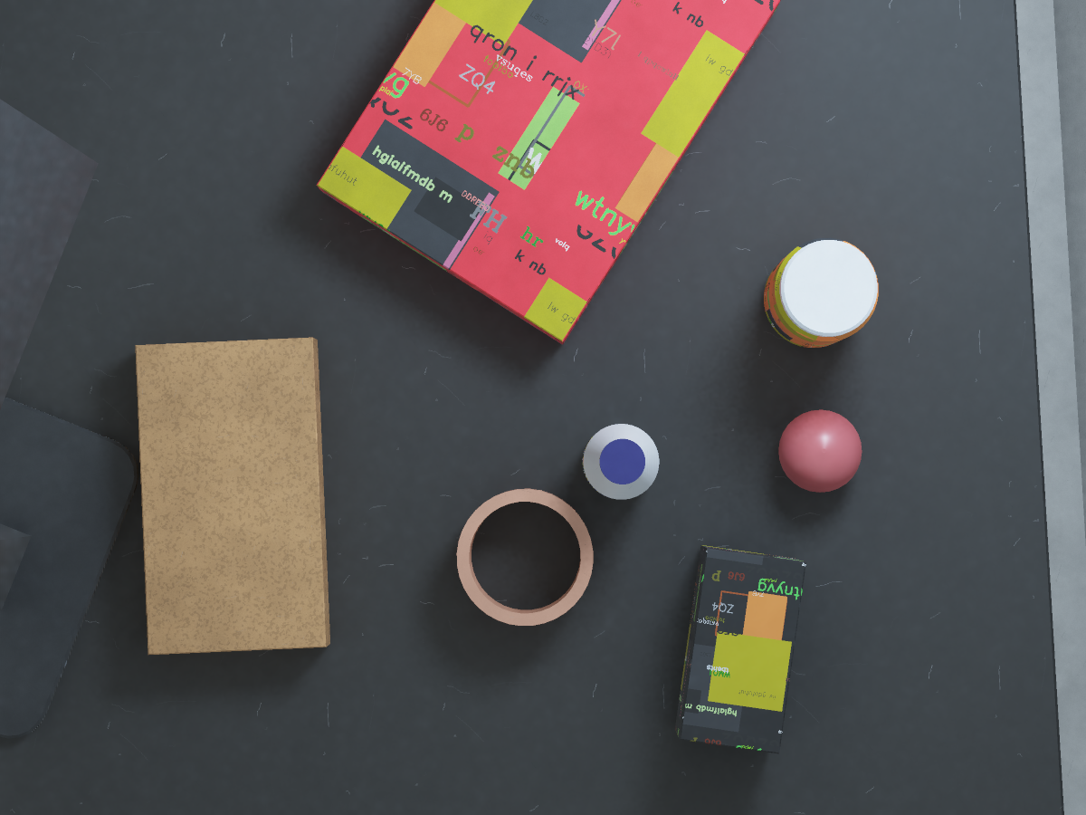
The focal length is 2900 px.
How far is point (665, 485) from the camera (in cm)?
201.6
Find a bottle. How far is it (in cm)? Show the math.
Location: (621, 461)
Edge pixels: (583, 461), (658, 461)
Size in pixels = 658 - 583 = 75 px
Real size: about 5.0 cm
Depth = focal length * real size / size in pixels = 2900 * 5.0 / 75 = 193.3 cm
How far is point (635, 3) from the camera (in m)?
1.970
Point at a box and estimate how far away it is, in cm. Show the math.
Location: (739, 649)
Edge pixels: (726, 745), (753, 552)
Size in pixels = sqrt((753 - 726)^2 + (745 - 552)^2) = 195 px
Real size: about 13.0 cm
Depth = focal length * real size / size in pixels = 2900 * 13.0 / 195 = 193.3 cm
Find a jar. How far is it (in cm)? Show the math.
Location: (821, 292)
Edge pixels: (787, 254), (854, 333)
Size in pixels = sqrt((854 - 787)^2 + (333 - 254)^2) = 104 px
Real size: about 6.7 cm
Depth = focal length * real size / size in pixels = 2900 * 6.7 / 104 = 186.8 cm
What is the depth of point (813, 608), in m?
2.014
